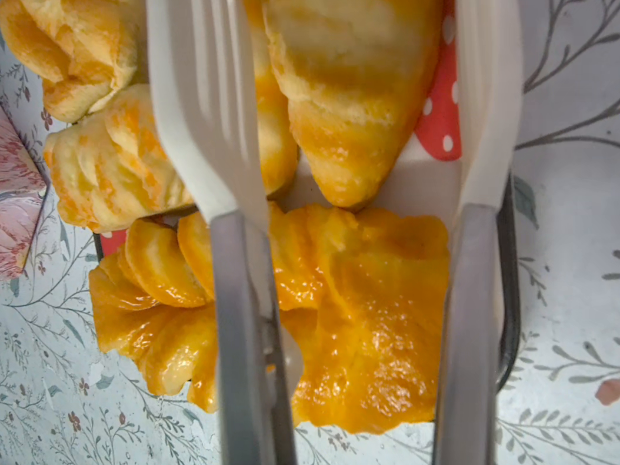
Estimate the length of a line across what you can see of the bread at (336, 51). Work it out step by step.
Actual span ≈ 6.1 cm
Edge pixels: (269, 51), (437, 51)
Span in pixels = 437 - 269 = 168 px
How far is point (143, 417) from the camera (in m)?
0.303
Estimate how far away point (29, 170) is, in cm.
31.4
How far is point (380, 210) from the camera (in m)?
0.156
